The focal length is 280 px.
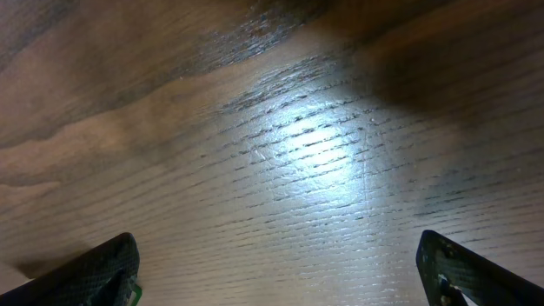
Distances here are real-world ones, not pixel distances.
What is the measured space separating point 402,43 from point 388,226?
0.068 metres

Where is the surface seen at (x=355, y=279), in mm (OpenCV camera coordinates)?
(39, 59, 131)

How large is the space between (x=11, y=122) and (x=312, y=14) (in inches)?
4.84

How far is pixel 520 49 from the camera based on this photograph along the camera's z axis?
0.066m

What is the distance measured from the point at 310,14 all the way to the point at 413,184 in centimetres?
6.4

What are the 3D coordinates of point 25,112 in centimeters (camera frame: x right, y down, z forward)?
(-9.4, -1.5, 10.7)

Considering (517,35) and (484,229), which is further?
(484,229)

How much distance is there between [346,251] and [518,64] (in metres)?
0.087

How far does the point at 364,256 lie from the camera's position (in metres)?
0.120

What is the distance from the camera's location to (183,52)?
0.082 m

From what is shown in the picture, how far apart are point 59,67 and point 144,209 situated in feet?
0.218

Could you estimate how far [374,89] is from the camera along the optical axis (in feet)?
0.257

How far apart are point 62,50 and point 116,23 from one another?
0.079 feet

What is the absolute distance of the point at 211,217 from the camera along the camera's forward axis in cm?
12.3

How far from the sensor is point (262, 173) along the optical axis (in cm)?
10.3

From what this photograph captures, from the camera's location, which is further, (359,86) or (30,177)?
(30,177)

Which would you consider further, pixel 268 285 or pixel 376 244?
pixel 268 285

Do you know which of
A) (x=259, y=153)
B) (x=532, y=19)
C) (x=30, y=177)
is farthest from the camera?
(x=30, y=177)

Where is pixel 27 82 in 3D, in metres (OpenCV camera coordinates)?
(-0.086, -0.025, 0.098)

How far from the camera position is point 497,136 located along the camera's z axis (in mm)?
80

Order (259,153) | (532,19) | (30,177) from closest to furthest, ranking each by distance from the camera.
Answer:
(532,19) → (259,153) → (30,177)

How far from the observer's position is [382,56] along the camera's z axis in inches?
2.87

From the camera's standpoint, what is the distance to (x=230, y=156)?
0.333 ft
